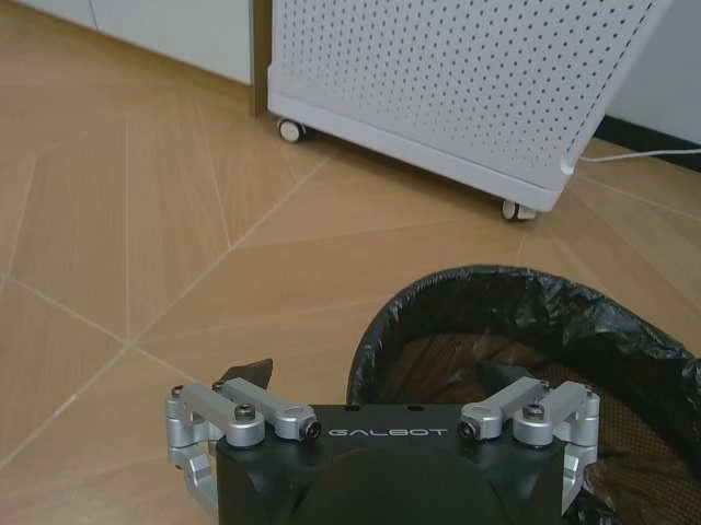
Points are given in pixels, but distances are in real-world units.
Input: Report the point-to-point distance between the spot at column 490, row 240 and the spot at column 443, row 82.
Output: Somewhere around 273 mm.
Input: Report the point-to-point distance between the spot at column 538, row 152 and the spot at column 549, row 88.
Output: Somewhere around 98 mm.
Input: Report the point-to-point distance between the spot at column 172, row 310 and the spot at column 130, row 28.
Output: Somewhere around 690 mm.
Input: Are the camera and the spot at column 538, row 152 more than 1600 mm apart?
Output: no
